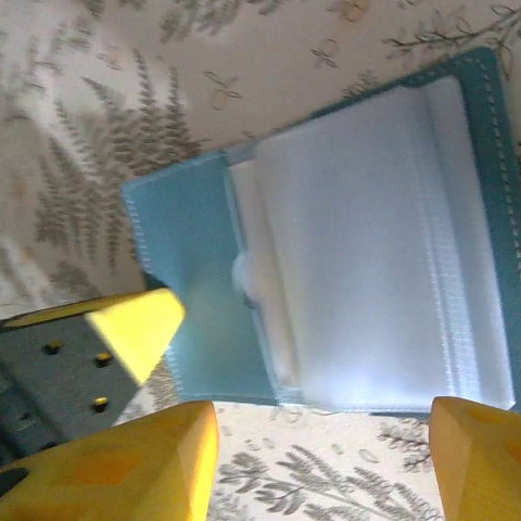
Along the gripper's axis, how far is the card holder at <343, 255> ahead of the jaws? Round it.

6cm

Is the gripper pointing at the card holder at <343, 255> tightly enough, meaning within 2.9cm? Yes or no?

yes

